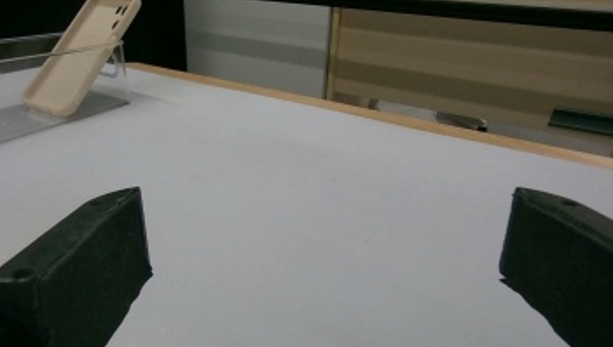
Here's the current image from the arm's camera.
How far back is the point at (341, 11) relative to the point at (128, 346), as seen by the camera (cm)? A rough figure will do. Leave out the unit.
127
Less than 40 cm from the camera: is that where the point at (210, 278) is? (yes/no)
yes
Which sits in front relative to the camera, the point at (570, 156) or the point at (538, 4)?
point at (570, 156)
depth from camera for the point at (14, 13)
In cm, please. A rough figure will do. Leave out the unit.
102
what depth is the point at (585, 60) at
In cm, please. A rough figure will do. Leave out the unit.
117
